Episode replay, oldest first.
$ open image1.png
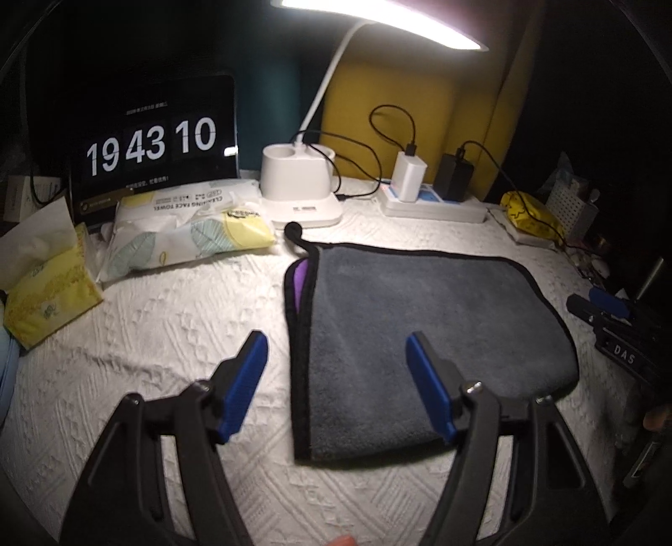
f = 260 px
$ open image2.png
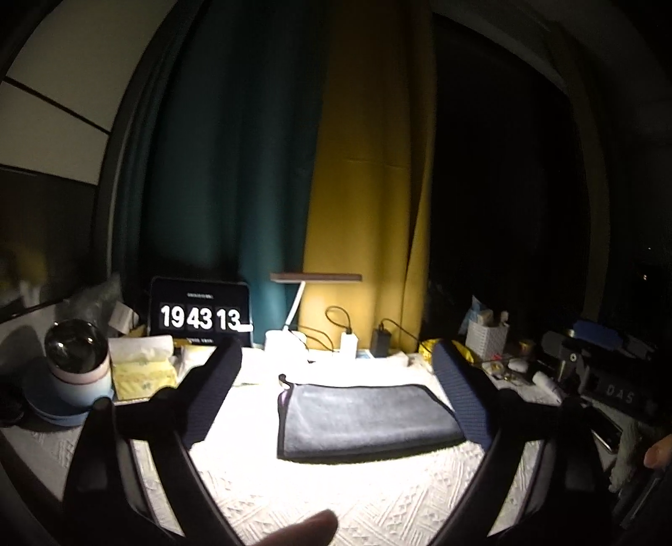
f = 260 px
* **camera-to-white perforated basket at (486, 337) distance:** 0.59 metres
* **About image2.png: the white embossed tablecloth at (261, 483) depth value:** 0.23 metres
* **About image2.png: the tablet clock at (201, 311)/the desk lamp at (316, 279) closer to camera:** the desk lamp
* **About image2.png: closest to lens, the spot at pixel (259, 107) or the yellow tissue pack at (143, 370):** the yellow tissue pack at (143, 370)
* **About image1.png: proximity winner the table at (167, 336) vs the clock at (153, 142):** the table
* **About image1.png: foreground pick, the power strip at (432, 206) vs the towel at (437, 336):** the towel
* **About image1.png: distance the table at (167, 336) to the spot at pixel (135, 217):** 0.14 metres
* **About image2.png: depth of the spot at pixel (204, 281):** 0.56 metres
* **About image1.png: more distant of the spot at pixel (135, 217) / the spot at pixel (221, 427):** the spot at pixel (135, 217)
